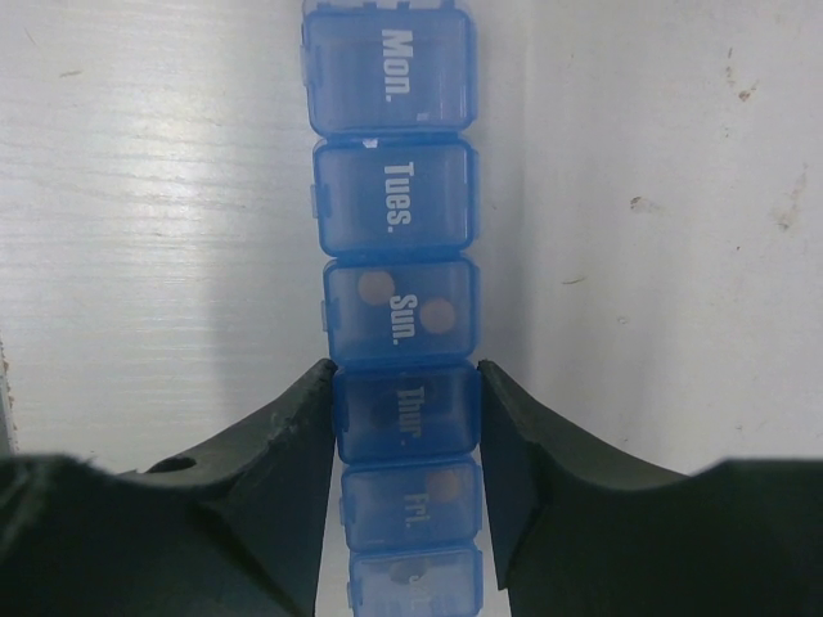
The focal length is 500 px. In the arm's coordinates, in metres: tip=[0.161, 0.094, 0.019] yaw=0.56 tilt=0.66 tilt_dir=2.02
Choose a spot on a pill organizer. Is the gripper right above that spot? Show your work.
Pill organizer: pixel (425, 584)
Spot straight below the gripper: (408, 371)
Offset right in the image ≈ 0.004 m
Offset up in the image ≈ -0.059 m
Image right, in the arm's axes = (cos(yaw), sin(yaw)) = (cos(0.56), sin(0.56)) = (0.847, 0.531)
Image up, in the arm's axes = (-sin(yaw), cos(yaw)) = (-0.531, 0.847)
Move = offset right × image right + offset up × image up = 0.004 × (0.847, 0.531) + (-0.059) × (-0.531, 0.847) = (0.035, -0.048) m
Goal = tip + move = (0.161, 0.094) + (0.035, -0.048) = (0.196, 0.046) m
Distance to move = √(0.035² + (-0.048)²) = 0.059 m
Lined up (within 0.02 m)? 0.059 ≥ 0.02, so no
